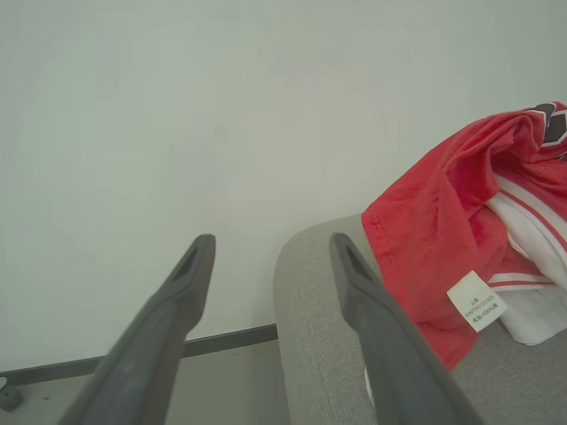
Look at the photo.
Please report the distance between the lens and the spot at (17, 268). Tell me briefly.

Looks like 56.7 centimeters.

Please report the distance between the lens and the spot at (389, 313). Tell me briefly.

Looks like 7.5 centimeters.

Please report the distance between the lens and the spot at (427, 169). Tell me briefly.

Looks like 26.9 centimeters.

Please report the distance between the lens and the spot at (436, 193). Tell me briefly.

Looks like 22.8 centimeters.

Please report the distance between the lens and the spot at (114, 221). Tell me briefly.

Looks like 55.5 centimeters.

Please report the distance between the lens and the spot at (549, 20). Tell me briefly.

Looks like 48.3 centimeters.

